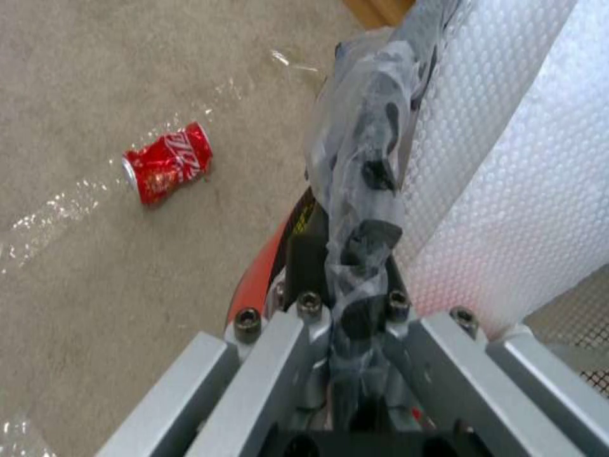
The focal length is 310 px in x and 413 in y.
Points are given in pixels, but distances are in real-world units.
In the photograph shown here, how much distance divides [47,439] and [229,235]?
0.288m

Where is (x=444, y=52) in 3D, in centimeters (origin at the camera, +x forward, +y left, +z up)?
(11.7, -5.4, 5.0)

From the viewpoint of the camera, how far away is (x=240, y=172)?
1.795 ft

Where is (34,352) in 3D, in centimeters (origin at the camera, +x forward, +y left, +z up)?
(37.5, 32.7, -11.3)

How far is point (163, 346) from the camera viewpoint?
1.390 ft

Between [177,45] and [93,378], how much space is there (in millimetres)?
446

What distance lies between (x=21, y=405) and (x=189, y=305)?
198 millimetres

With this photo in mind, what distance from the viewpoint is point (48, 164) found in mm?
444

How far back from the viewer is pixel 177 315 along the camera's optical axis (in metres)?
0.441

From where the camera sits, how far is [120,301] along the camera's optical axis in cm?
42.2

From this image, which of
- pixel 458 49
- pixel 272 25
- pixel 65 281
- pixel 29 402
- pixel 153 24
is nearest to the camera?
pixel 458 49

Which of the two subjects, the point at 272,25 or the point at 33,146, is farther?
the point at 272,25

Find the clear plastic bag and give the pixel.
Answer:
[358,190]

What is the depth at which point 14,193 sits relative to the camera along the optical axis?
1.379 ft

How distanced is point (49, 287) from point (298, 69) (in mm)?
525

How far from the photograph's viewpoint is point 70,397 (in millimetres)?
373

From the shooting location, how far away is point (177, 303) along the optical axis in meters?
0.446

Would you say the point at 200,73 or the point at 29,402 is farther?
the point at 200,73
